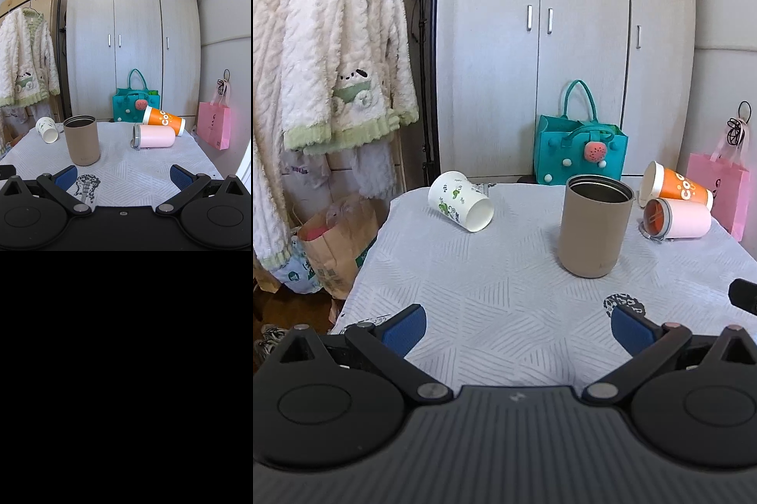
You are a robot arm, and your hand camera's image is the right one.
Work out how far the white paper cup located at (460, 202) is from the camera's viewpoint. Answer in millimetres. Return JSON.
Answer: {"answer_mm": 383}
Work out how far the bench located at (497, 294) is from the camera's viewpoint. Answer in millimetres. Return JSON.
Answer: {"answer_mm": 309}
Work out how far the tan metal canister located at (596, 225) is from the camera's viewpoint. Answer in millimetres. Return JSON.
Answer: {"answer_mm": 288}
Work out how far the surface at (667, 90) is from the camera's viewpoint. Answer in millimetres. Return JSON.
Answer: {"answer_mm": 927}
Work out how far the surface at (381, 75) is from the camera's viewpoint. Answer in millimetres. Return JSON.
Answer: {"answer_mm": 650}
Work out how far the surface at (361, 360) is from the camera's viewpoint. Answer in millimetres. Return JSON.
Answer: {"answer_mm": 78}
